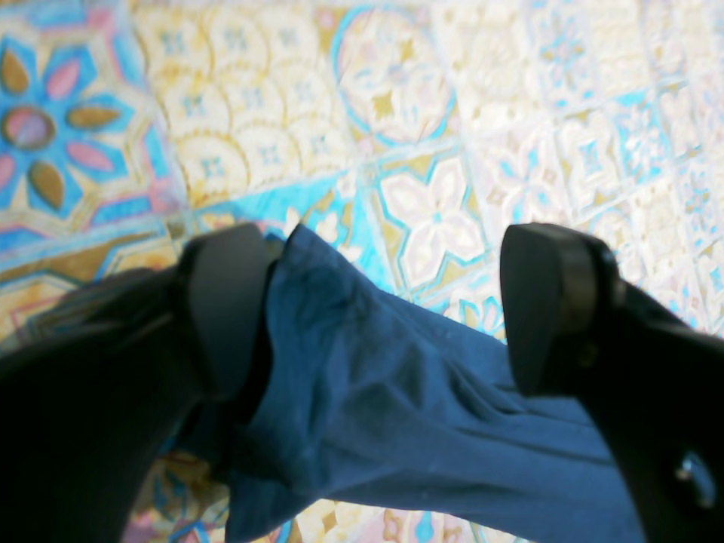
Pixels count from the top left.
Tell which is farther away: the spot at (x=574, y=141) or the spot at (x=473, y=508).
The spot at (x=574, y=141).

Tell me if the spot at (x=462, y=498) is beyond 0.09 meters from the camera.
Yes.

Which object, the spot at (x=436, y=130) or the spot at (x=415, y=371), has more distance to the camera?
The spot at (x=436, y=130).

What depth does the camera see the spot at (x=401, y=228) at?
0.242 meters.

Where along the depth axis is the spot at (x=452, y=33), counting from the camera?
0.271 meters.

